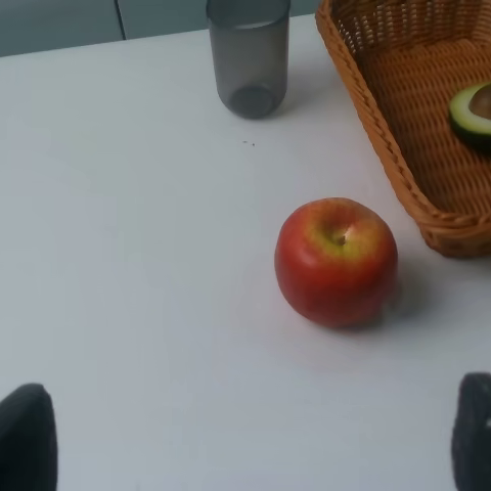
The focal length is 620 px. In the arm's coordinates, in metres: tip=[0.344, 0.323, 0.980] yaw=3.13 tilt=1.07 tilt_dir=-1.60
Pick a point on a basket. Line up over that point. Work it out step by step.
Basket: pixel (484, 240)
Where the gripper would land: below the picture
Gap right in the picture ≈ 0.175 m
Gap up in the picture ≈ 0.211 m
Picture right, in the arm's axes = (cos(yaw), sin(yaw)) = (cos(3.13), sin(3.13)) = (-1.000, 0.012)
Picture up, in the arm's axes = (-sin(yaw), cos(yaw)) = (-0.012, -1.000)
Move = gap right × picture right + gap up × picture up = 0.175 × (-1.000, 0.012) + 0.211 × (-0.012, -1.000) = (-0.178, -0.209) m
Target = tip + move = (0.344, 0.323) + (-0.178, -0.209) = (0.166, 0.114) m
Distance to move = √((-0.178)² + (-0.209)²) = 0.275 m
Lined up before the move (within 0.02 m)? 0.275 ≥ 0.02, so no
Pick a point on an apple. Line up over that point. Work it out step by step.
Apple: pixel (336, 262)
Where the gripper would land: below the picture
Gap right in the picture ≈ 0.069 m
Gap up in the picture ≈ 0.181 m
Picture right, in the arm's axes = (cos(yaw), sin(yaw)) = (cos(3.13), sin(3.13)) = (-1.000, 0.012)
Picture up, in the arm's axes = (-sin(yaw), cos(yaw)) = (-0.012, -1.000)
Move = gap right × picture right + gap up × picture up = 0.069 × (-1.000, 0.012) + 0.181 × (-0.012, -1.000) = (-0.071, -0.180) m
Target = tip + move = (0.344, 0.323) + (-0.071, -0.180) = (0.273, 0.143) m
Distance to move = √((-0.071)² + (-0.180)²) = 0.193 m
Lined up before the move (within 0.02 m)? 0.193 ≥ 0.02, so no
